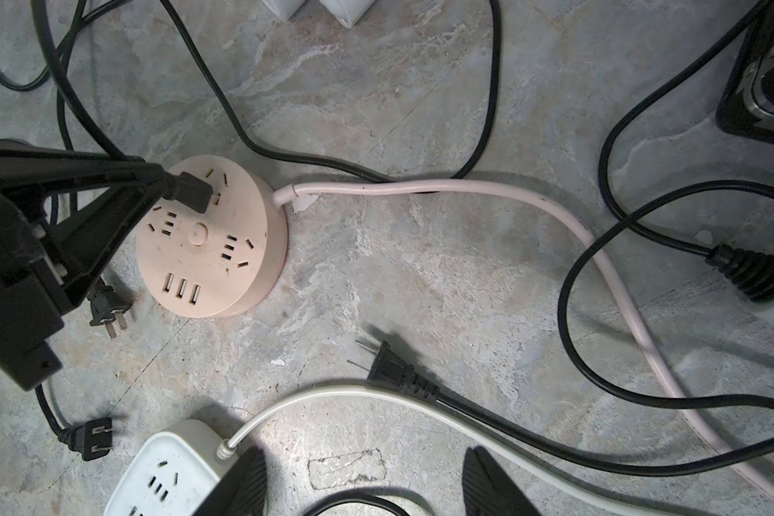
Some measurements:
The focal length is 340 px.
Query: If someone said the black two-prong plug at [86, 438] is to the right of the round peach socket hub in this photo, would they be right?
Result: no
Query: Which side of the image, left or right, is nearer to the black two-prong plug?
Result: left
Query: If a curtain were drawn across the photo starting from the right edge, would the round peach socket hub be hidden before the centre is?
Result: no
